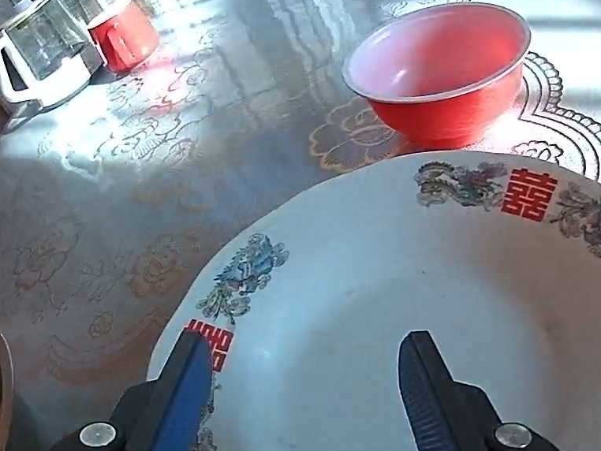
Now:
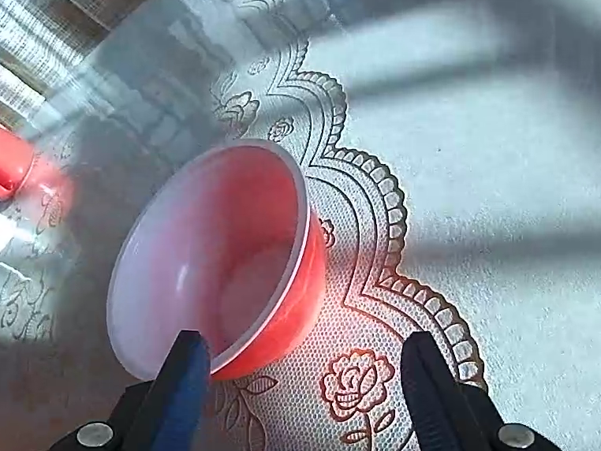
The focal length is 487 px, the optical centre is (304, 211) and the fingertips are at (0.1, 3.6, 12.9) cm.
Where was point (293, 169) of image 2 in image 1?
[517, 21]
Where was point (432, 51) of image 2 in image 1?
[578, 11]
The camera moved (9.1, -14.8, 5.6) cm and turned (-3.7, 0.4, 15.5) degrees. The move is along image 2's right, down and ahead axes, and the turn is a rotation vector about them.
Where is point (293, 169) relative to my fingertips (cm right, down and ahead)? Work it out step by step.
In image 1: (517, 21)
Lens distortion: too large to triangulate
Depth by eye ~ 18.9 cm
Right of the camera = (x - centre x) * depth / focal length = (293 - 304) * 18.9 / 487 = -0.4 cm
Down from the camera = (y - centre y) * depth / focal length = (169 - 211) * 18.9 / 487 = -1.6 cm
From the fingertips = (right, down, depth) - fingertips = (-0.4, -1.6, 18.9) - (0.1, 3.6, 12.9) = (-0.5, -5.2, 6.0) cm
Would the fingertips close on that exact spot? no
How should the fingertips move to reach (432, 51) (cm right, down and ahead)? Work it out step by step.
In image 1: (578, 11)
Lens distortion: too large to triangulate
Depth by eye ~ 26.5 cm
Right of the camera ~ 7.5 cm
Down from the camera ~ -9.3 cm
From the fingertips = (right, down, depth) - fingertips = (7.5, -9.3, 26.5) - (0.1, 3.6, 12.9) = (7.4, -12.9, 13.6) cm
Would the fingertips close on that exact spot? no
